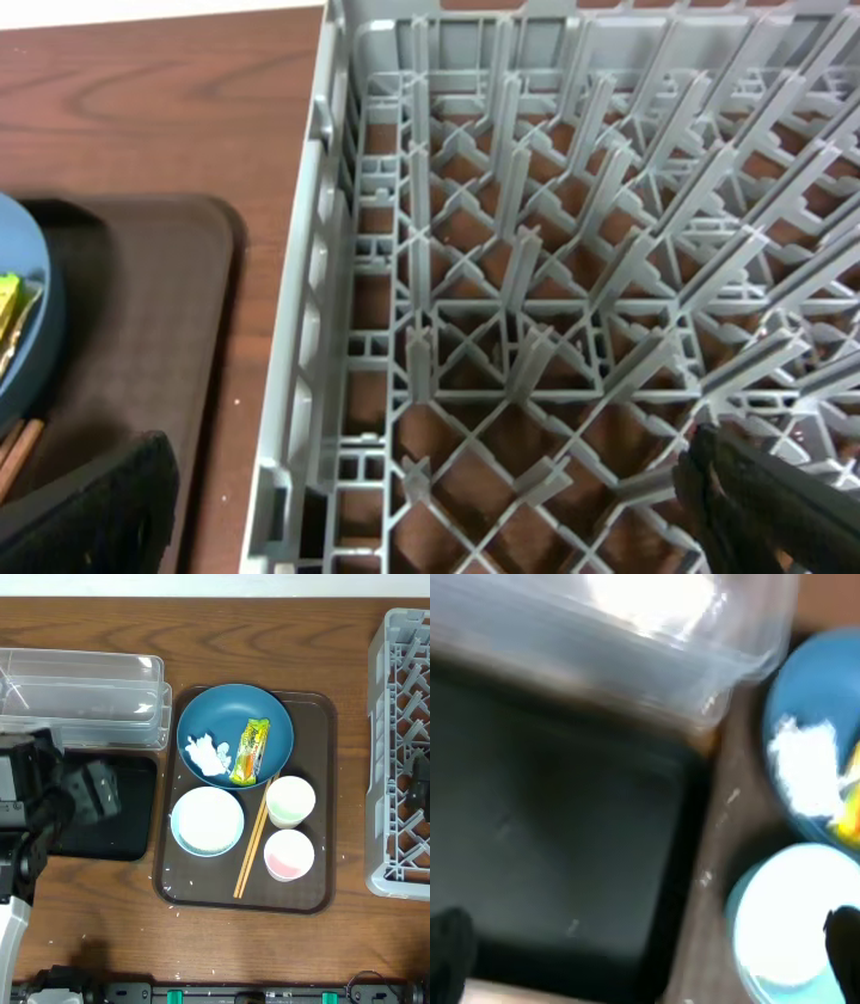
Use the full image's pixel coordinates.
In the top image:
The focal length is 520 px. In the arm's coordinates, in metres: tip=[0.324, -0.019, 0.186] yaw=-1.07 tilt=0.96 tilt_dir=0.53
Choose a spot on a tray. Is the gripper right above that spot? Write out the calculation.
Tray: pixel (155, 351)
Spot straight below the gripper: (432, 546)
Offset right in the image ≈ -0.168 m
Offset up in the image ≈ 0.104 m
Image right, in the arm's axes = (cos(yaw), sin(yaw)) = (cos(-1.07), sin(-1.07)) = (0.480, -0.877)
Image up, in the arm's axes = (-sin(yaw), cos(yaw)) = (0.877, 0.480)
Move = offset right * image right + offset up * image up = -0.168 * (0.480, -0.877) + 0.104 * (0.877, 0.480) = (0.011, 0.197) m
New position = tip + move = (0.324, -0.019) + (0.011, 0.197) = (0.335, 0.178) m
Length of the move = sqrt(0.011^2 + 0.197^2) = 0.197 m
Lined up (within 0.02 m)? 0.197 >= 0.02, so no
